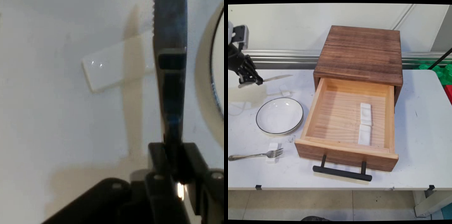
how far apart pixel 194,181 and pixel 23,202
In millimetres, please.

approximately 228 millimeters

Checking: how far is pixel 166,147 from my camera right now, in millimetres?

approximately 179 millimeters

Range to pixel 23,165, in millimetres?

approximately 340 millimeters

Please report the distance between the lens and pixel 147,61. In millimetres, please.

approximately 307 millimeters

